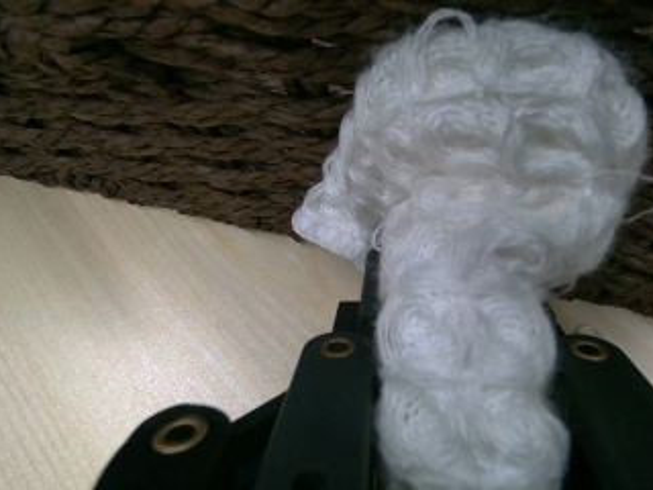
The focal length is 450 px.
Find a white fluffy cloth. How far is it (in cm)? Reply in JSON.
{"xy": [484, 160], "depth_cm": 6.3}
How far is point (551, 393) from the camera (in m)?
0.07
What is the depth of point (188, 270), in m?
0.13
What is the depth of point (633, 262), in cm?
10.0
